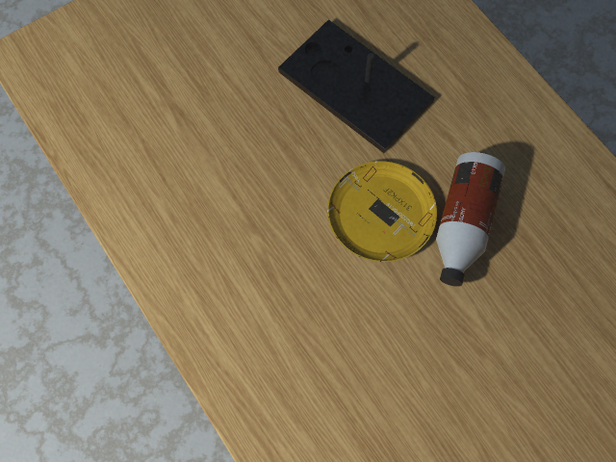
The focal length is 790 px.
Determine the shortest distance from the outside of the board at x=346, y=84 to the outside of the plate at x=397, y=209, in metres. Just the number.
0.021
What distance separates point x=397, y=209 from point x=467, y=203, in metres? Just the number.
0.107
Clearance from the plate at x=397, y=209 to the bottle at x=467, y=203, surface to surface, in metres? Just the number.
0.008
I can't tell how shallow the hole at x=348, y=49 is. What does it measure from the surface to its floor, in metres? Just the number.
0.012
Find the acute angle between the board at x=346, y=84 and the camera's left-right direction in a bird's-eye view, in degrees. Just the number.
42
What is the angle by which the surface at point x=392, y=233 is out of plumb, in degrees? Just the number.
90
